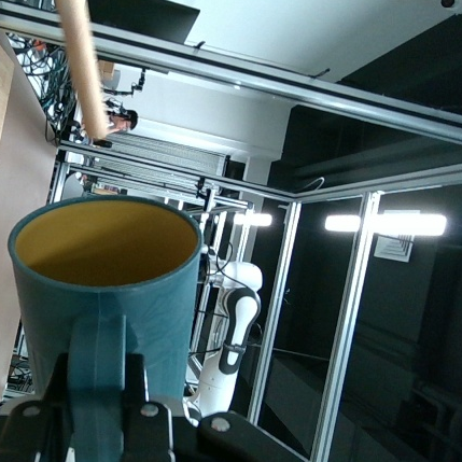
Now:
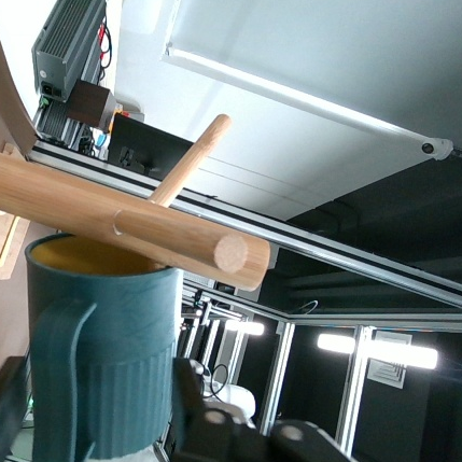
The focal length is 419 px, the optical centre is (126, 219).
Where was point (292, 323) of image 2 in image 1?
[298, 202]
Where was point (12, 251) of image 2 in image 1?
out of view
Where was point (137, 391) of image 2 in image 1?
moved
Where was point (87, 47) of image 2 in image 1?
out of view
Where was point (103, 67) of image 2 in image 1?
out of view
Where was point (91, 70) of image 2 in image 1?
out of view
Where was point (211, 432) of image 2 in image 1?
on the gripper
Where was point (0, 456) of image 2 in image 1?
on the gripper
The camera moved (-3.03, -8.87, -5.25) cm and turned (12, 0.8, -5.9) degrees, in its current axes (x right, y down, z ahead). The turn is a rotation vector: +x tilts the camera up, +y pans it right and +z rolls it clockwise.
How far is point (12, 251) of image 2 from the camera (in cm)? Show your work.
In image 1: out of view, so can't triangulate
Estimated depth ≈ 92.3 cm
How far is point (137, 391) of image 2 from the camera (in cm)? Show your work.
In image 1: it moved, so can't triangulate
Estimated depth ≈ 15.9 cm
